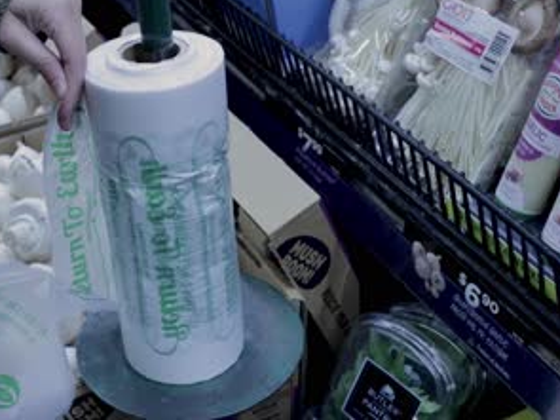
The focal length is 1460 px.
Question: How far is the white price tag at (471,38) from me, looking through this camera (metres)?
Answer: 1.29

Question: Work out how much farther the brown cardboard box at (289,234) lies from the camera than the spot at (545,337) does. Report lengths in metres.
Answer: 0.23

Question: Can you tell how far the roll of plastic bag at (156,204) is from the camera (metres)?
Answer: 1.15

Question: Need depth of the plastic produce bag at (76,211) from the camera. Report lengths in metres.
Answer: 1.25

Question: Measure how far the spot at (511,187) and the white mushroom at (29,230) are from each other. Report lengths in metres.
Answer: 0.64

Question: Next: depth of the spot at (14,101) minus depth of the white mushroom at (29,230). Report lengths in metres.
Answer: 0.35

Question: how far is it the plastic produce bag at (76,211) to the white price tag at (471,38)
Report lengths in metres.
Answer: 0.38

